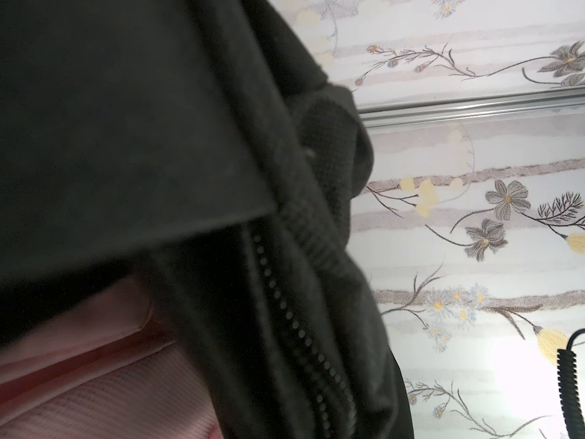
Give the depth of point (x=568, y=406) relative to the camera.
Answer:
14.9 centimeters
Give the depth of point (x=537, y=118) relative to the camera.
Answer:
59.6 centimeters
Give the depth of point (x=478, y=226) relative to the camera.
Answer:
62.2 centimeters
Give the depth of point (x=512, y=68) relative to the camera.
Answer:
51.2 centimeters
Give the depth of point (x=331, y=54) relative to the camera.
Answer:
50.6 centimeters
Give the depth of point (x=526, y=374) relative to the camera.
Answer:
57.4 centimeters
How much distance lies between point (x=454, y=232) and point (x=331, y=54), point to point?
Answer:
46.4 centimeters
